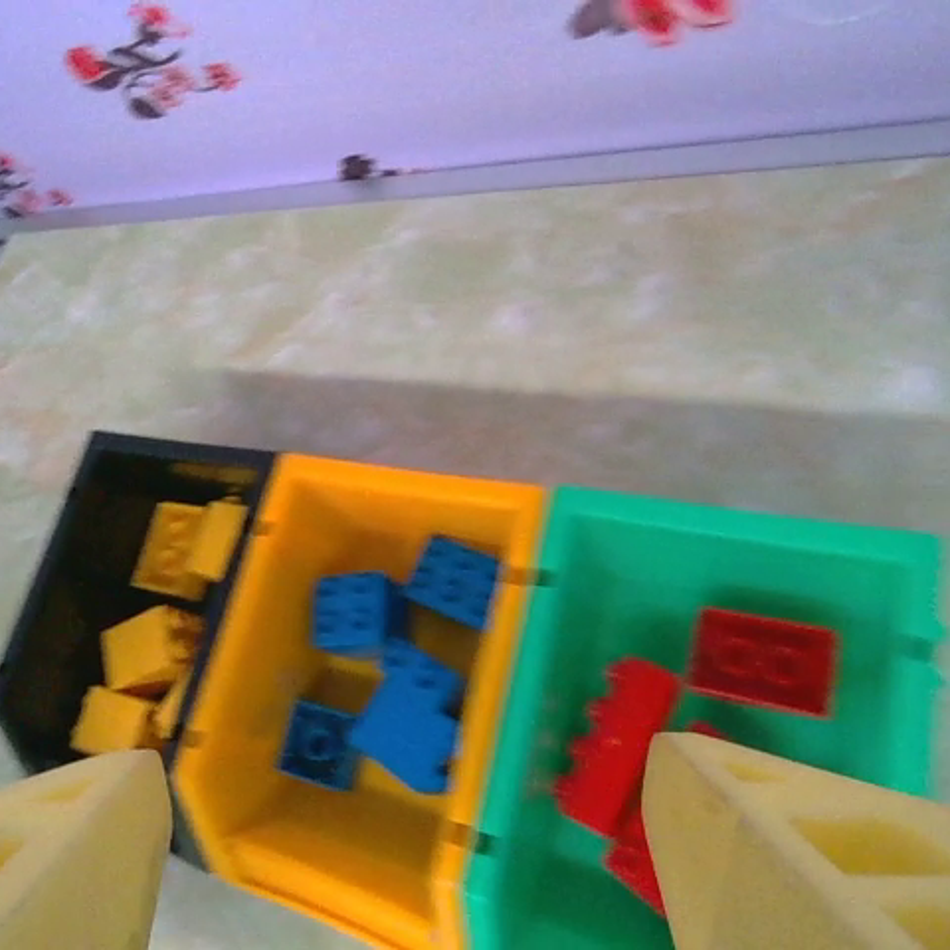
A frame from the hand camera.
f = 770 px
If x-coordinates increased from the right edge toward the left edge, would the red lego seen at [755, 662] have a lower x-coordinate than the yellow brick seen at [113, 721]?
Options: yes | no
Answer: yes
Would shifting the red lego seen at [755, 662] a little to the left in the picture bring it closer to the yellow-orange lego seen at [161, 572] there?
Options: yes | no
Answer: yes
If the image were cropped to keep only x >= width / 2, would the yellow-orange lego seen at [161, 572] be cut out?
Options: no | yes
Answer: yes
